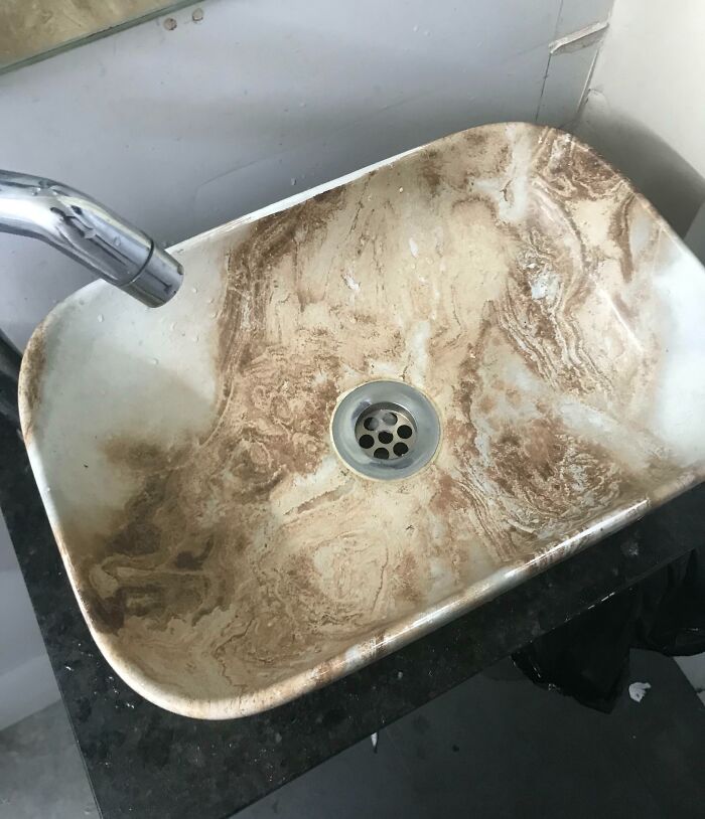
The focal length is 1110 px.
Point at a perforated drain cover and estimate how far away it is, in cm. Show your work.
Location: (385, 430)
Opposite edges: (330, 424), (439, 436)
Span in pixels = √((439 - 330)² + (436 - 424)²) = 110 px
True span ≈ 7.0 cm
Distance = focal length × true span / span in pixels = 1110 × 7.0 / 110 = 70.6 cm
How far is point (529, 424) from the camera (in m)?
0.695
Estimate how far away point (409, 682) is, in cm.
63.5
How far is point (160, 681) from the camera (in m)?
0.569
